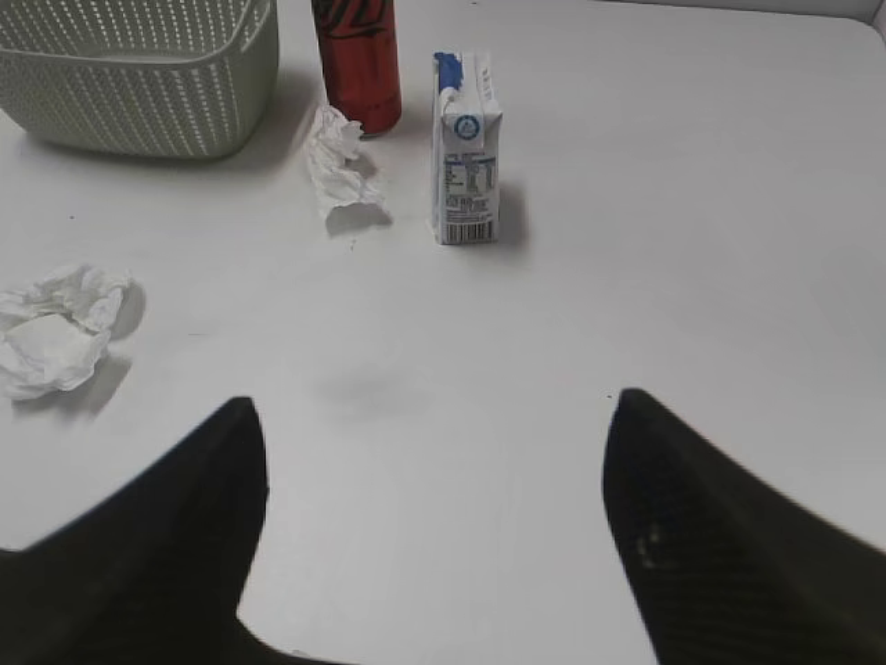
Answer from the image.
Q1. In the left-right direction, how far is the basket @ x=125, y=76 from the fingers (inches)? Use signs: + is right.
A1. -7.6

Q2. Is the gripper pointing at the tissue @ x=334, y=142 tightly enough, meaning within 1.9 inches?
A2. no

Q3. Hey, is the hand aimed at the milk to within about 0.5 inches?
A3. no

Q4. How far into the scene is the basket, counting from the camera (inches)?
A4. 17.1

